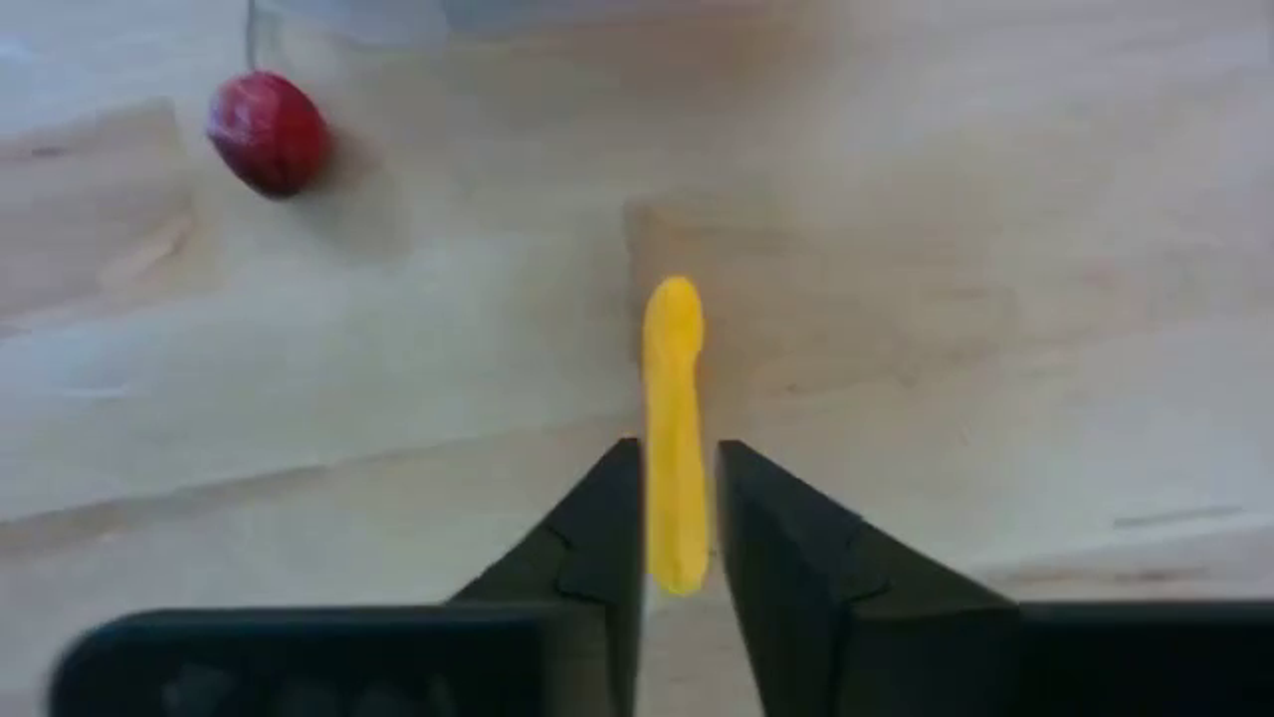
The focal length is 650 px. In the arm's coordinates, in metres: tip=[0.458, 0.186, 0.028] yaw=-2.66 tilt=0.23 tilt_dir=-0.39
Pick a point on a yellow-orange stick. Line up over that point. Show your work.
Yellow-orange stick: at (677, 423)
Going straight down, the gripper lands at: (705, 426)
Gap right in the picture ≈ -0.005 m
Gap up in the picture ≈ 0.001 m
Picture right, in the arm's axes = (cos(yaw), sin(yaw)) = (cos(-2.66), sin(-2.66)) = (-0.886, -0.463)
Picture up, in the arm's axes = (-sin(yaw), cos(yaw)) = (0.463, -0.886)
Move = gap right × picture right + gap up × picture up = -0.005 × (-0.886, -0.463) + 0.001 × (0.463, -0.886) = (0.005, 0.001) m
Goal = tip + move = (0.458, 0.186) + (0.005, 0.001) = (0.463, 0.187) m
Length of the move = √(0.005² + 0.001²) = 0.005 m
Already lined up (within 0.02 m)? 0.005 < 0.02, so yes
